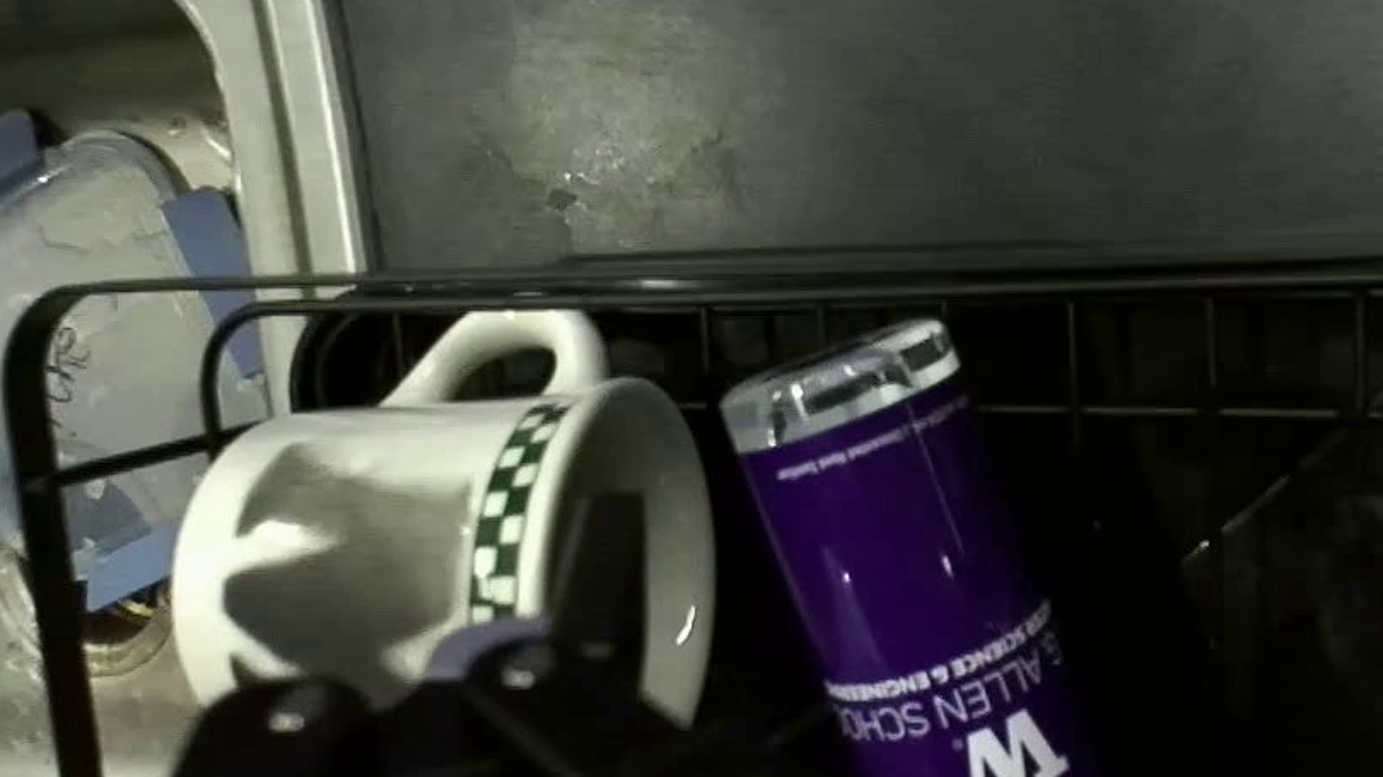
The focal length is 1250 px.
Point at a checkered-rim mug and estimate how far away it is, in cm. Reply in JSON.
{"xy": [376, 533], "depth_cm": 23.7}
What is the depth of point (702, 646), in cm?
29.4
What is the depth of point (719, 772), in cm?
9.2
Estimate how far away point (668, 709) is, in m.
0.283
